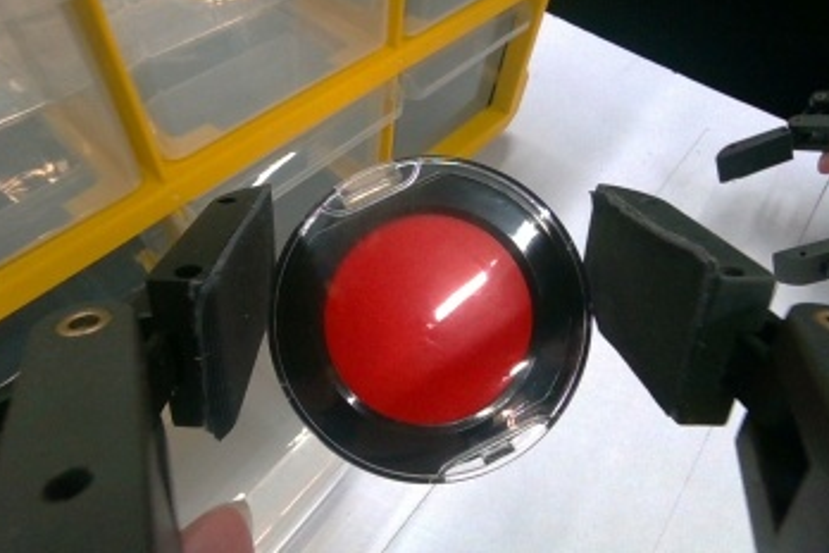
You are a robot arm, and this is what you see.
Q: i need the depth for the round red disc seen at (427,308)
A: 0.088 m
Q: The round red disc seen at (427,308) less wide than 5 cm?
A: yep
